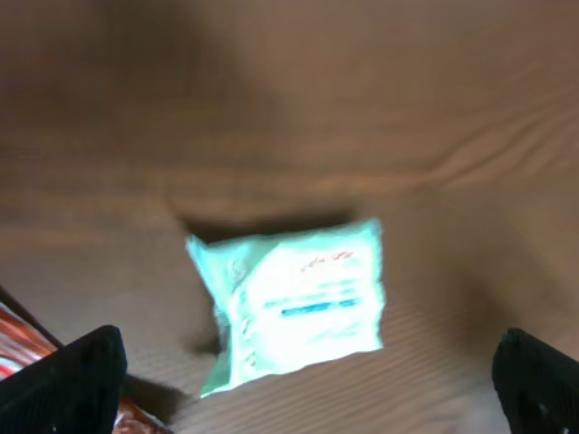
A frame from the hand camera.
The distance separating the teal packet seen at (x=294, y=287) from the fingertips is 0.129 meters.
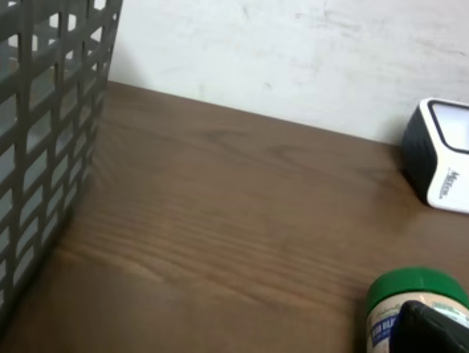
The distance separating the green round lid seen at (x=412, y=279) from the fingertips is 0.240 meters.
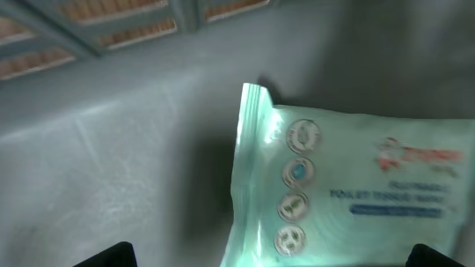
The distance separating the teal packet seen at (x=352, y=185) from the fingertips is 0.060 meters.
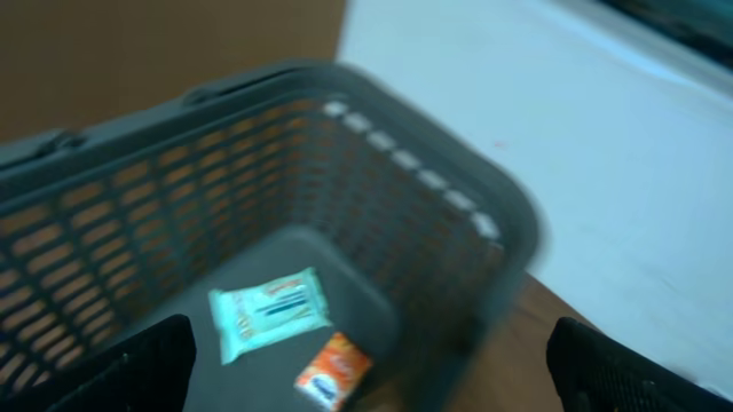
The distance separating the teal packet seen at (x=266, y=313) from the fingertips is 0.380 meters.
